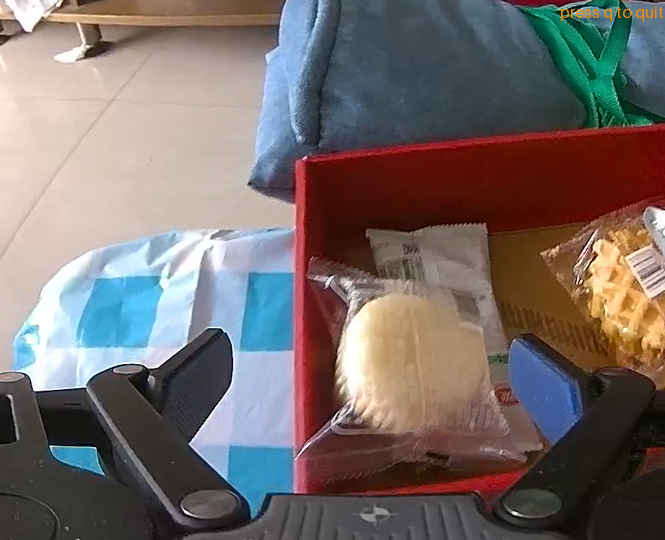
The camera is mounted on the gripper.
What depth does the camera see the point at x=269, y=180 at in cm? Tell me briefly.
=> Roughly 31.2 cm from the viewpoint.
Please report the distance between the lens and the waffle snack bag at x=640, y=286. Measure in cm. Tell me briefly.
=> 24.6 cm from the camera.
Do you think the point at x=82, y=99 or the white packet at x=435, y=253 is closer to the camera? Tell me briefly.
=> The nearer one is the white packet at x=435, y=253.
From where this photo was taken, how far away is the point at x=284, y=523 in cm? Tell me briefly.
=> Its depth is about 6.1 cm.
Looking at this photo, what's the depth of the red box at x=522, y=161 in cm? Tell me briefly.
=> Around 29.2 cm.
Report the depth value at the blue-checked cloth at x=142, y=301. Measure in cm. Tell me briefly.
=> It's roughly 33.0 cm from the lens.
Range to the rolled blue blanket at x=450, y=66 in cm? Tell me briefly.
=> The rolled blue blanket at x=450, y=66 sits about 31.0 cm away.
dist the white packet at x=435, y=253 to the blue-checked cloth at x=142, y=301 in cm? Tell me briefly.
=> Roughly 18.1 cm.
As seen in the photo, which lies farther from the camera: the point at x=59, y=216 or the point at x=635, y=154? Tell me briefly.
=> The point at x=59, y=216 lies farther out.
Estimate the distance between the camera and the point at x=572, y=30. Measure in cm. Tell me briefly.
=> About 35.2 cm.
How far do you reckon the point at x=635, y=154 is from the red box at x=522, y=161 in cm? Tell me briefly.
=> 7.4 cm or so.
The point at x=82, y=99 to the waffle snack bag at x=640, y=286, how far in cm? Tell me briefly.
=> Approximately 101.0 cm.
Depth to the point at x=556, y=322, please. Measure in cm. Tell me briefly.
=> Roughly 28.7 cm from the viewpoint.
